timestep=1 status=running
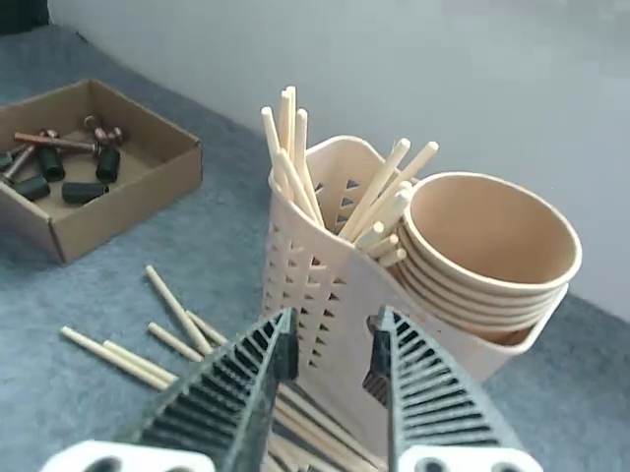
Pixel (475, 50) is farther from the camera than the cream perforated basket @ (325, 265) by 13.2 centimetres.
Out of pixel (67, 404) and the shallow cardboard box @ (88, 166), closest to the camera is pixel (67, 404).
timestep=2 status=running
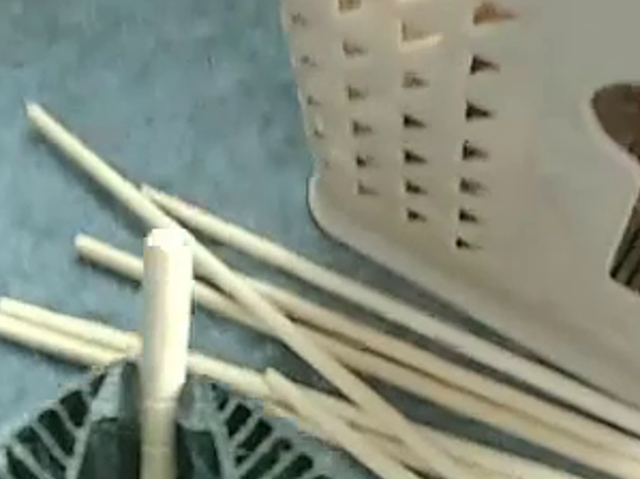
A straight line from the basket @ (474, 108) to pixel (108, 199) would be 14.9 centimetres long.
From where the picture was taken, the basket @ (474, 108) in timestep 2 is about 21.0 centimetres away.
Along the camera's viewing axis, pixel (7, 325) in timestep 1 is 30.6 centimetres out.
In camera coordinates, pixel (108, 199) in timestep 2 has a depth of 31.6 centimetres.
